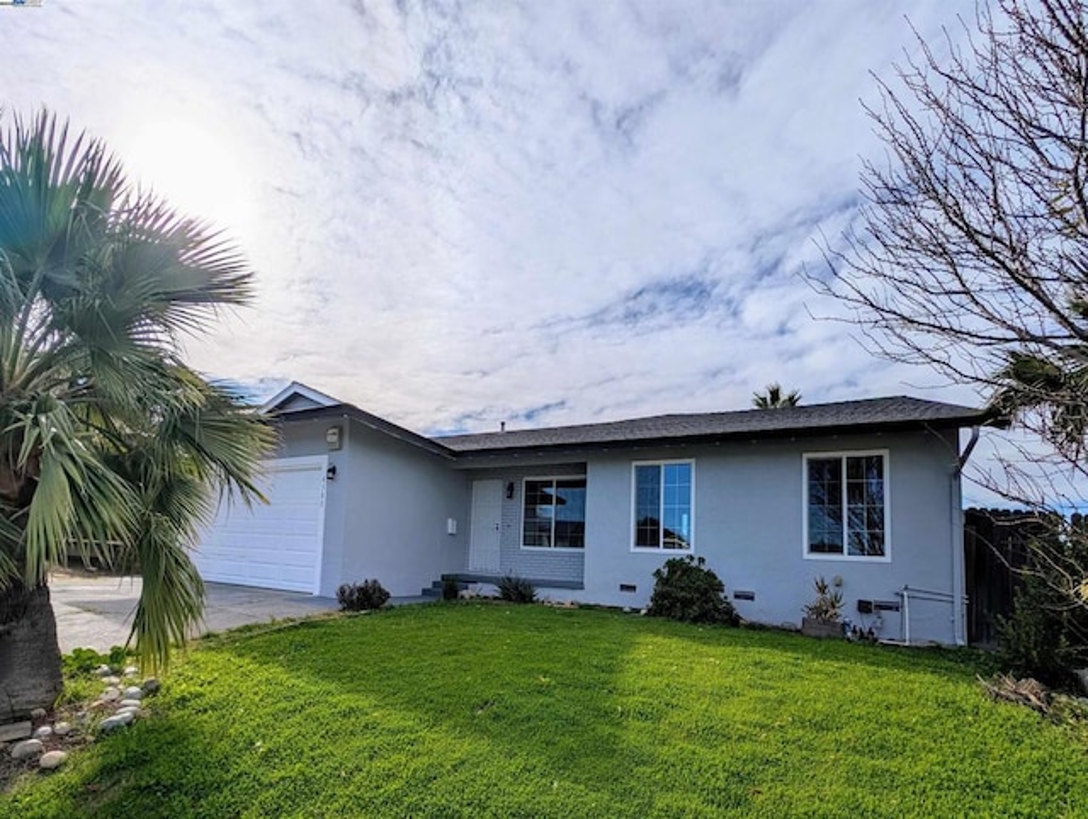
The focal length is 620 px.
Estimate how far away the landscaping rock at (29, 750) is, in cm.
429.3
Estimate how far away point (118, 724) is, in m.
4.654
